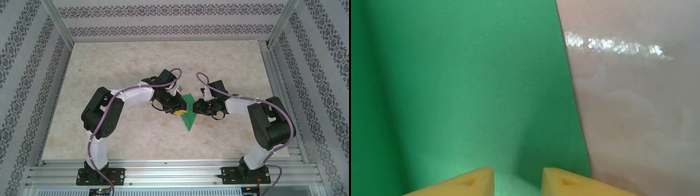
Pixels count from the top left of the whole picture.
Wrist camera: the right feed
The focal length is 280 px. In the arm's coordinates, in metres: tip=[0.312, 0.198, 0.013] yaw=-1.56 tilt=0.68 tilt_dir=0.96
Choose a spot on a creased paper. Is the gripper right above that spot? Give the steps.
Creased paper: at (455, 45)
Spot straight below the gripper: (526, 176)
Gap right in the picture ~ -0.032 m
Gap up in the picture ~ 0.045 m
Picture right, in the arm's axes = (cos(yaw), sin(yaw)) = (cos(-1.56), sin(-1.56)) = (0.011, -1.000)
Picture up, in the arm's axes = (-sin(yaw), cos(yaw)) = (1.000, 0.011)
Move = gap right * picture right + gap up * picture up = -0.032 * (0.011, -1.000) + 0.045 * (1.000, 0.011) = (0.045, 0.032) m
New position = tip + move = (0.312, 0.198) + (0.045, 0.032) = (0.357, 0.230) m
Distance to move = sqrt(0.045**2 + 0.032**2) = 0.055 m
Lined up (within 0.02 m)? 0.055 >= 0.02, so no
